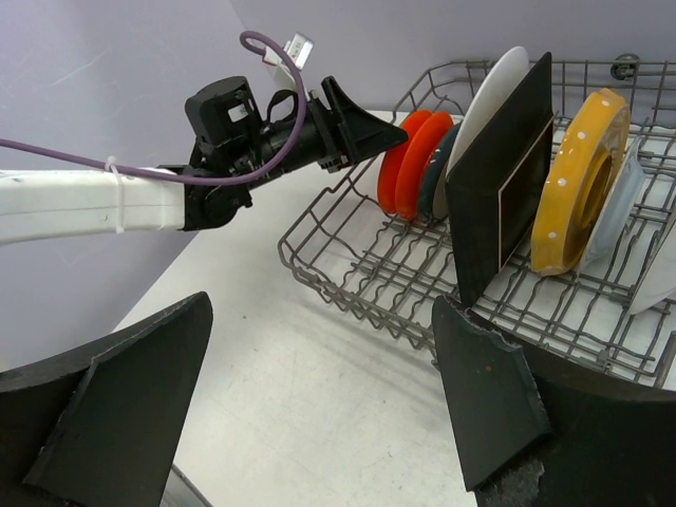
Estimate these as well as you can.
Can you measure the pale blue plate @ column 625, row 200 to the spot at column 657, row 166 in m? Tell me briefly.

~0.198 m

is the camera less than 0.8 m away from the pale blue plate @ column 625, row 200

yes

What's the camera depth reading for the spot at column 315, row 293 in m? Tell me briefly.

The camera is 0.613 m from the spot at column 315, row 293.

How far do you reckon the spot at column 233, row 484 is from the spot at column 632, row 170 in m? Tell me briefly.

About 0.535 m.

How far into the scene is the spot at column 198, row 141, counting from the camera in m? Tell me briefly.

Its depth is about 0.448 m.

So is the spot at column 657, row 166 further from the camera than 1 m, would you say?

no

